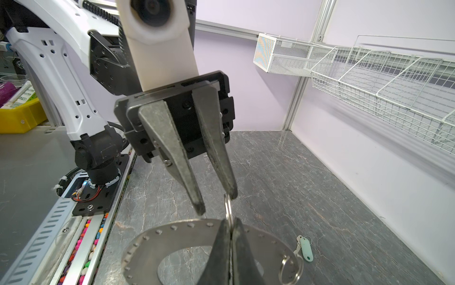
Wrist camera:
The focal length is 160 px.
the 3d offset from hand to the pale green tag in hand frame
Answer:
Right: 178 mm, down: 289 mm, forward: 161 mm
